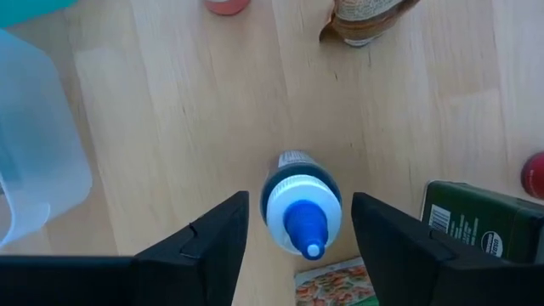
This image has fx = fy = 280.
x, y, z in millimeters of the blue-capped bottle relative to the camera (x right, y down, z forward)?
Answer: (9, 15, 96)
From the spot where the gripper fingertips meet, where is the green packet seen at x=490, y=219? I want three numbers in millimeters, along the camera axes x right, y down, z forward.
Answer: (95, 12, 23)
